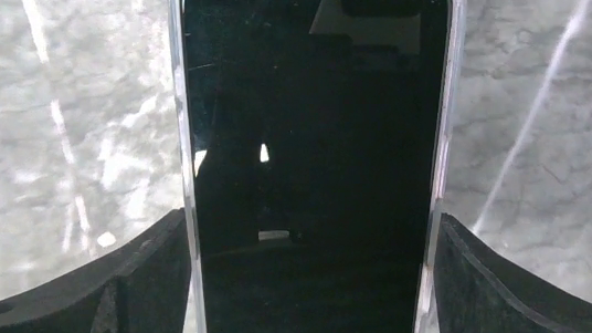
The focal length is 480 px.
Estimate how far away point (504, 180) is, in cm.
16.8
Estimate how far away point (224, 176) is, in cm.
13.6
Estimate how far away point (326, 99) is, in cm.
12.7
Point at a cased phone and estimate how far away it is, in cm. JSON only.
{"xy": [318, 27], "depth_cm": 12.1}
